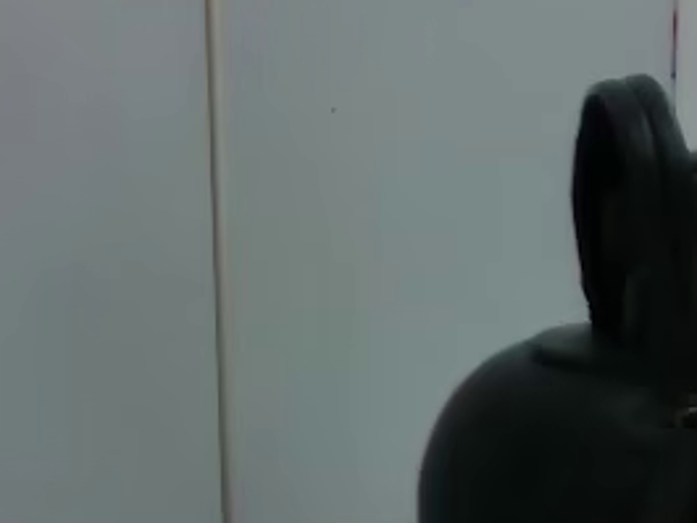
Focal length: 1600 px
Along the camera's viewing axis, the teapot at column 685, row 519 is 338 mm out.
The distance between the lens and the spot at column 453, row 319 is 764 mm.
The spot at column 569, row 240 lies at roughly 840 mm from the camera.
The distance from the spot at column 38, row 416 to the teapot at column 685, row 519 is 291 mm.
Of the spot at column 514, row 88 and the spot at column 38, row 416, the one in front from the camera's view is the spot at column 38, row 416.
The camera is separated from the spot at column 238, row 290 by 643 mm.
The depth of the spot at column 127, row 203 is 594 mm.
